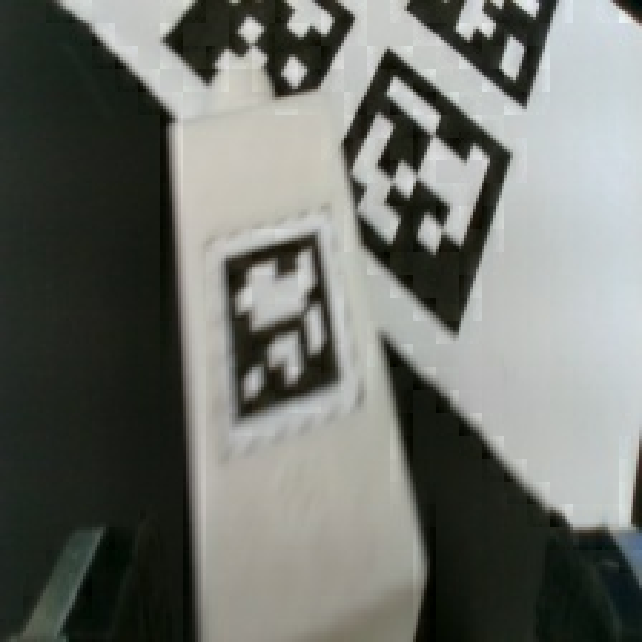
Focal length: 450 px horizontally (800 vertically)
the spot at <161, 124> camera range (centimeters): 14
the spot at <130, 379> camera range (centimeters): 11
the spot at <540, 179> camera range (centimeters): 15
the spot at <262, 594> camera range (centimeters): 7
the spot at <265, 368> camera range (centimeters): 8
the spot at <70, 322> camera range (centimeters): 12
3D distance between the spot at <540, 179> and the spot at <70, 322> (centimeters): 14
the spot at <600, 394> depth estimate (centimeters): 13
